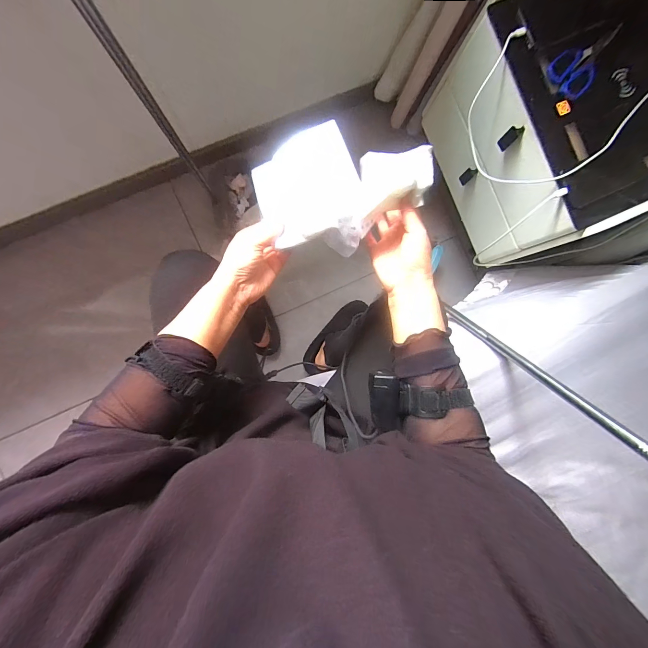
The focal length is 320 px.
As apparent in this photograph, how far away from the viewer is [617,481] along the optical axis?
0.619m

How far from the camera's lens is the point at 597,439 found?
608 mm

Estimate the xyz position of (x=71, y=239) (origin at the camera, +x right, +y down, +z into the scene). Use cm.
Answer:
(-73.3, -24.6, 92.2)

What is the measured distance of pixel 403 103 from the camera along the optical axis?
0.841m

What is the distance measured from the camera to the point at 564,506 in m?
0.632

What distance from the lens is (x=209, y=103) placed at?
803 mm

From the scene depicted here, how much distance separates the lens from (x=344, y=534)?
0.204 m

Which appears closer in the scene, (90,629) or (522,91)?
(90,629)

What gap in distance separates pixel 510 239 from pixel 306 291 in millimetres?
536

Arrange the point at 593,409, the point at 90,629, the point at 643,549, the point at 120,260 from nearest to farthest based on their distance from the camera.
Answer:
the point at 90,629 < the point at 593,409 < the point at 643,549 < the point at 120,260

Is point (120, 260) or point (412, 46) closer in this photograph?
point (412, 46)

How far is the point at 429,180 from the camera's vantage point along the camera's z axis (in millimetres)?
389

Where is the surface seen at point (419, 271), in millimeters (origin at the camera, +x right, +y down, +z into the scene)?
(116, -64, 388)

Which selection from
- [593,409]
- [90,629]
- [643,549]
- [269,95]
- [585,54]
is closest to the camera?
[90,629]

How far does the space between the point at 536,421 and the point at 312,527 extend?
59.9cm

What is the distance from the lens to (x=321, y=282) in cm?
95.7

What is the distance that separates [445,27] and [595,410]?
76.3cm

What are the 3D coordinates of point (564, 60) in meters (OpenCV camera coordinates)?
(0.409, -0.448, 0.541)

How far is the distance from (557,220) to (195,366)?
2.175ft

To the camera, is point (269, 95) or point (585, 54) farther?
point (269, 95)

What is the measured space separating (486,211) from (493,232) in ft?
0.163

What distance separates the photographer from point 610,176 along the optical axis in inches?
25.24

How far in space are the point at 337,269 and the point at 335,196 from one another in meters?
0.556
